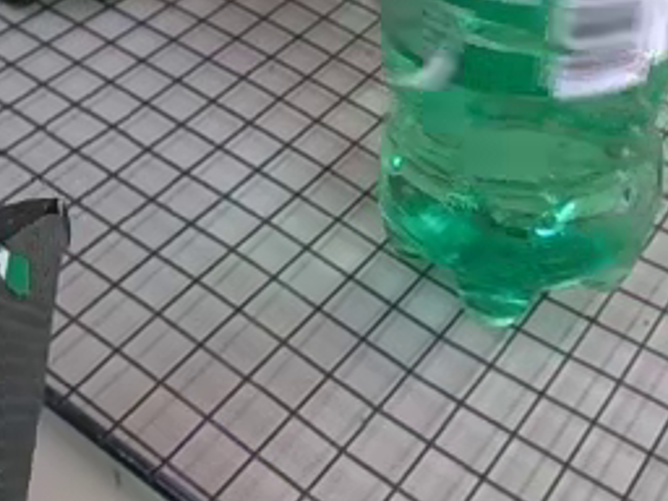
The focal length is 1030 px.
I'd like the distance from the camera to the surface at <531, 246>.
22.6 cm from the camera.
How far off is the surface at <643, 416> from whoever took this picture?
23.0 cm, roughly.
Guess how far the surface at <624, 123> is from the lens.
Depth: 20.0 cm.
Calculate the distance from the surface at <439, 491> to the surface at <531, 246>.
Roughly 5.6 cm in a straight line.
